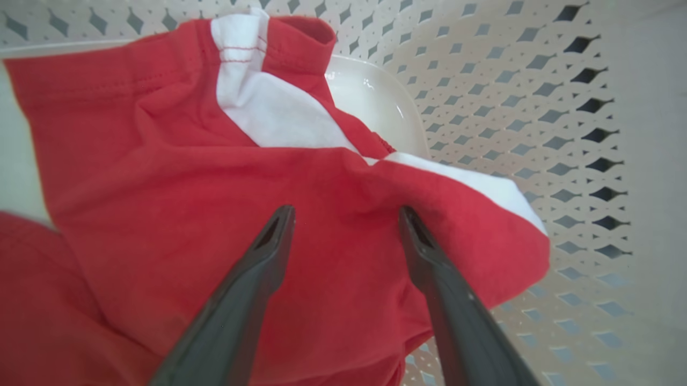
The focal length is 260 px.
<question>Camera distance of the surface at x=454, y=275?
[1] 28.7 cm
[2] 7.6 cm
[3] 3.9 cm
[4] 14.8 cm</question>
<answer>[2] 7.6 cm</answer>
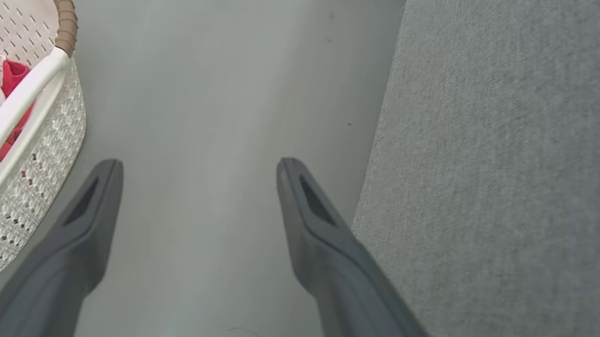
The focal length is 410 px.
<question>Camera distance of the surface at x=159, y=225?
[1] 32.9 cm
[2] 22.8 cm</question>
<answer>[1] 32.9 cm</answer>
